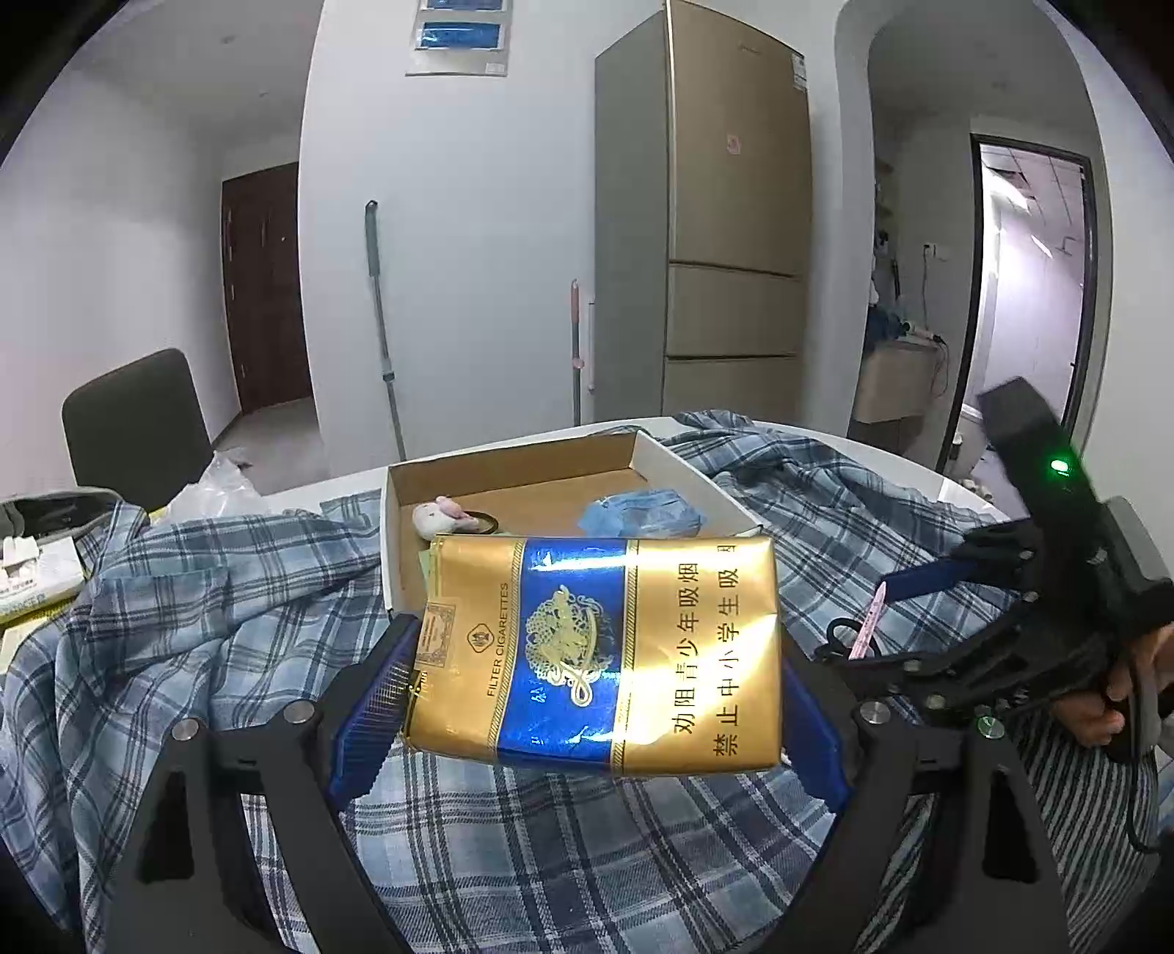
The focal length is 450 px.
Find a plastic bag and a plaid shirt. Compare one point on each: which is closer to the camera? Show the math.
Plastic bag: at (642, 514), depth: about 29.4 cm
Plaid shirt: at (218, 621), depth: about 20.8 cm
Compare the depths: 20.8 < 29.4
Closer: plaid shirt
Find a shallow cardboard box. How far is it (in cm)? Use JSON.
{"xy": [536, 488], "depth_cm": 40.7}
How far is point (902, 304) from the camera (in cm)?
197.6
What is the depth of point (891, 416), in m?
1.785
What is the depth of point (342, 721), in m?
0.067
